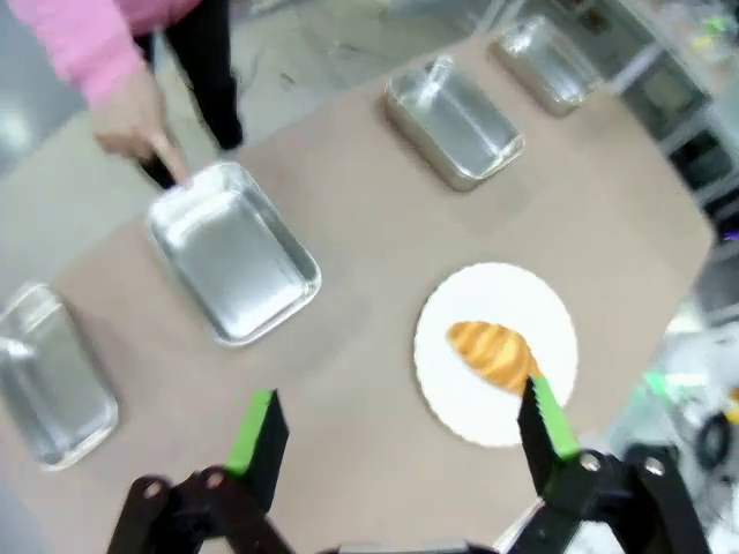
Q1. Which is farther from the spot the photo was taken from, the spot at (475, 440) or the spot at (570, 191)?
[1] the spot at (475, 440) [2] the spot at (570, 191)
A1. 2

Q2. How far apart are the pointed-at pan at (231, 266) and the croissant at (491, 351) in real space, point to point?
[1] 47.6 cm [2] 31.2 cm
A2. 2

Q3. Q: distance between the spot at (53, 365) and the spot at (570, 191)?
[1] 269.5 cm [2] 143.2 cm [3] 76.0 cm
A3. 3

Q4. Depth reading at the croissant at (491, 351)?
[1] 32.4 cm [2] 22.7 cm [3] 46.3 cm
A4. 3

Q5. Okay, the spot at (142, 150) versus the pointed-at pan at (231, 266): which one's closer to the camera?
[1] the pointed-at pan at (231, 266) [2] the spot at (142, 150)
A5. 2

